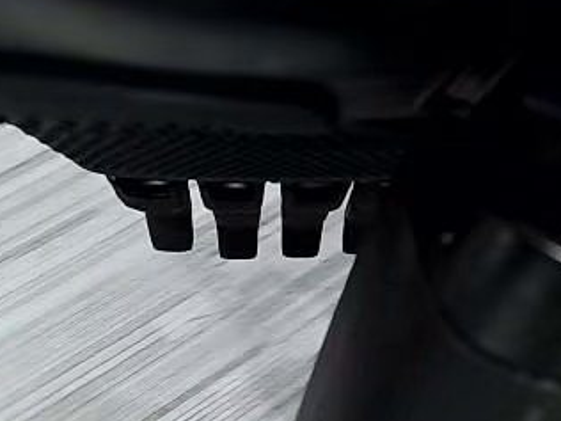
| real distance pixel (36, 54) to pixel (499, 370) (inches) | 2.1 |
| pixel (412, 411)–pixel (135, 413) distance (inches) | 23.9 |
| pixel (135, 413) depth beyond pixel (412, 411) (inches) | 21.2 |
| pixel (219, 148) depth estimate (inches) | 3.1 |
